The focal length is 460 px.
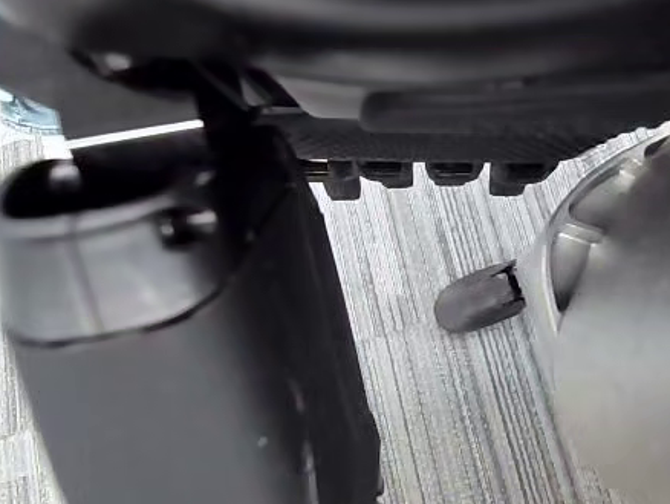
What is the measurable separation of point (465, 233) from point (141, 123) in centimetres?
53.1

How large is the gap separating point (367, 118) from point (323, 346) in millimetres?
33

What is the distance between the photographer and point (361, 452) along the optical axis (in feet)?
0.255

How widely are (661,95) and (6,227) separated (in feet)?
0.253

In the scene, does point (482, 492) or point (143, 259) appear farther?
point (482, 492)

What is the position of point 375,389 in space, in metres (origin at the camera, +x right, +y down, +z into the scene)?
(0.050, 0.170, 0.556)

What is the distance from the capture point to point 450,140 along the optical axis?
77 millimetres

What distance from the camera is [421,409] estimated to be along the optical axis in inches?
21.05

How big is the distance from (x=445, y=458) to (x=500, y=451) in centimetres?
6.4

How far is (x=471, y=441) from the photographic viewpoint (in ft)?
1.675

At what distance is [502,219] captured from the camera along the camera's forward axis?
54.2cm

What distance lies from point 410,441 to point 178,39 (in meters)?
0.551

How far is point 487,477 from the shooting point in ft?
1.632

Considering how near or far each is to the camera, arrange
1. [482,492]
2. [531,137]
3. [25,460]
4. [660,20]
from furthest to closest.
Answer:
[25,460] → [482,492] → [531,137] → [660,20]

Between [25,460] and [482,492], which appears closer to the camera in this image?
[482,492]

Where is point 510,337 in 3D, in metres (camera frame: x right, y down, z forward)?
(0.206, 0.101, 0.518)

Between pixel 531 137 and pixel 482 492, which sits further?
pixel 482 492

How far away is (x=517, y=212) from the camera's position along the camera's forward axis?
1.764ft

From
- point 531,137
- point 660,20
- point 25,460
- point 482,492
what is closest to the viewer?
point 660,20

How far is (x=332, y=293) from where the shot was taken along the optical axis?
0.076m

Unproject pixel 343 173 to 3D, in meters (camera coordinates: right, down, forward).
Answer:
(0.002, -0.017, 0.103)

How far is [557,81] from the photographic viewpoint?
5.4 centimetres

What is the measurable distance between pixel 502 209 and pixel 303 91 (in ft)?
1.735
